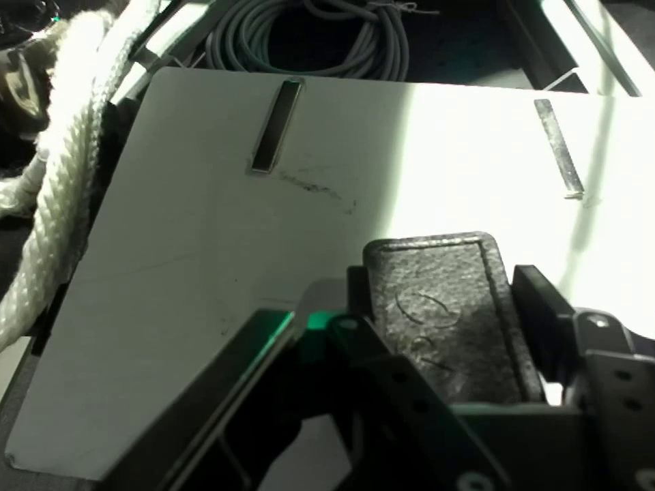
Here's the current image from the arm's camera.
Say which is more distant from the camera: the shiny cup seen at (18,82) or the spot at pixel (499,429).
Answer:
The shiny cup seen at (18,82).
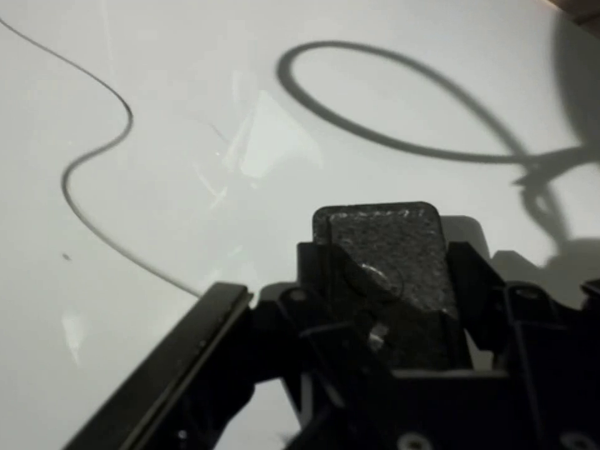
Say which is more distant from the camera: the dark speckled block seen at (392,243) or the spot at pixel (459,366).
Answer:
The dark speckled block seen at (392,243).
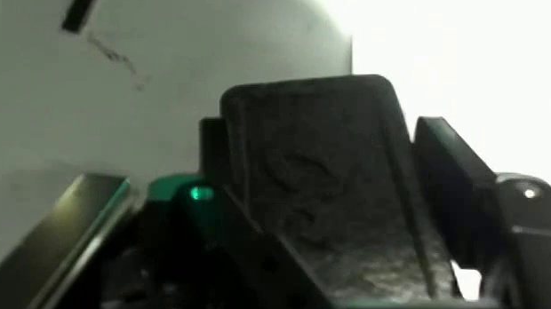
Say which is more distant from the camera: the spot at pixel (225,138) or the white panel seen at (179,29).
Answer:
The white panel seen at (179,29).
